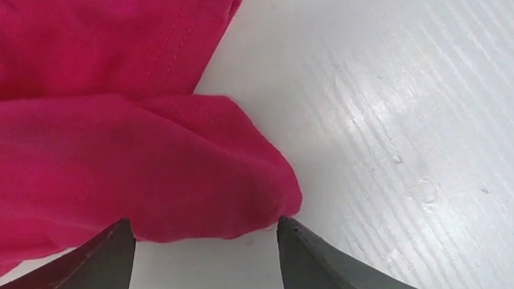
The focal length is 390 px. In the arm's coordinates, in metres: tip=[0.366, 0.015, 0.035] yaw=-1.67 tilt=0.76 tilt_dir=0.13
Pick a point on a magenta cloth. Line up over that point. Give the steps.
Magenta cloth: at (51, 56)
Going straight down, the gripper lands at: (208, 223)
Gap right in the image ≈ -0.068 m
Gap up in the image ≈ 0.068 m
Image right, in the arm's axes = (cos(yaw), sin(yaw)) = (cos(-1.67), sin(-1.67)) = (-0.099, -0.995)
Image up, in the arm's axes = (-sin(yaw), cos(yaw)) = (0.995, -0.099)
Move = gap right × image right + gap up × image up = -0.068 × (-0.099, -0.995) + 0.068 × (0.995, -0.099) = (0.074, 0.061) m
Target = tip + move = (0.366, 0.015) + (0.074, 0.061) = (0.440, 0.076) m
Distance to move = √(0.074² + 0.061²) = 0.096 m
Lined up before the move (within 0.02 m)? 0.096 ≥ 0.02, so no
